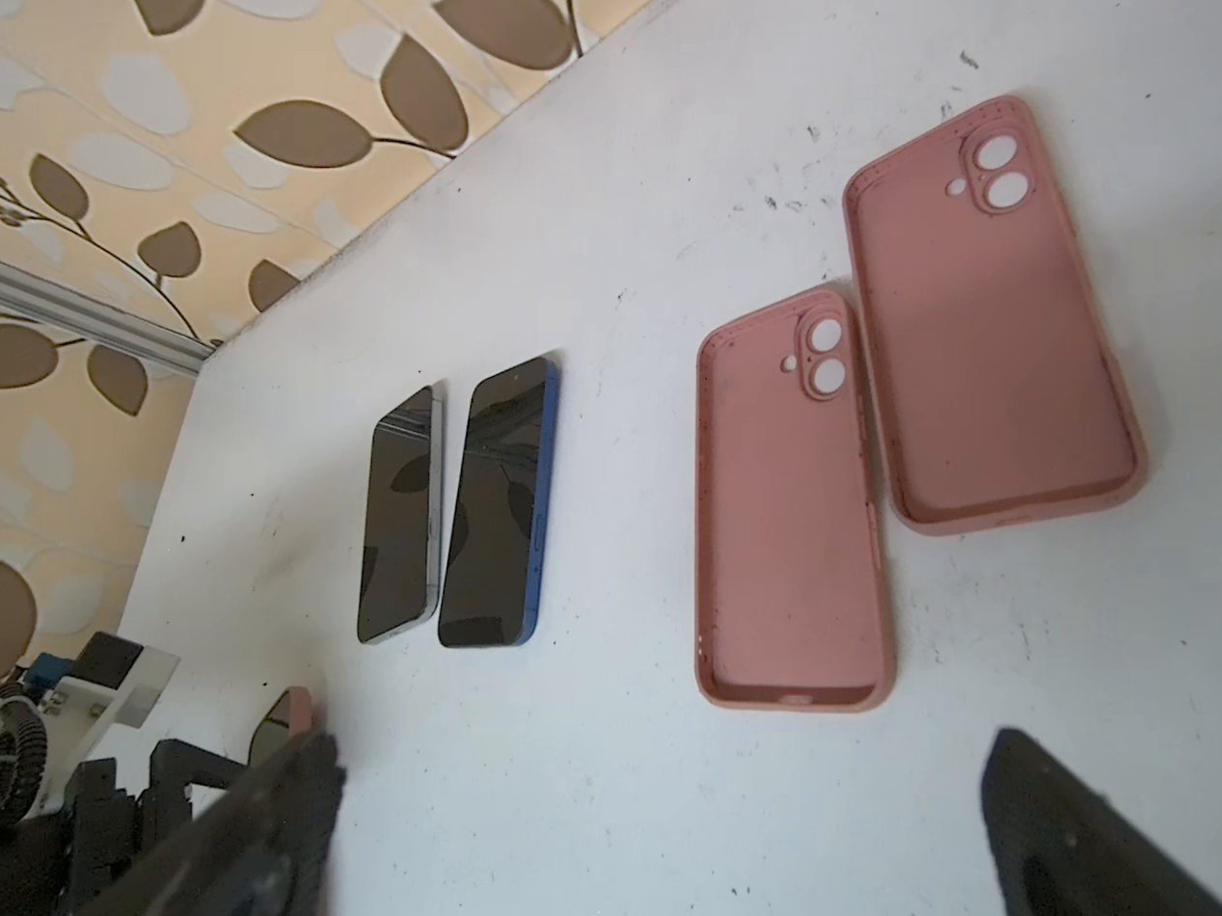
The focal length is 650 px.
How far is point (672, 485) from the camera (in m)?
0.30
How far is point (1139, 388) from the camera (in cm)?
19.8
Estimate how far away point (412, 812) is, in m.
0.33
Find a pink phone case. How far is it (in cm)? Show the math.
Position in the image: (791, 581)
Edge pixels: (794, 297), (794, 708)
Apparent size = 708 - 297 = 411 px
Physical size ≈ 15.4 cm
Depth = focal length * physical size / apparent size = 650 * 15.4 / 411 = 24.4 cm
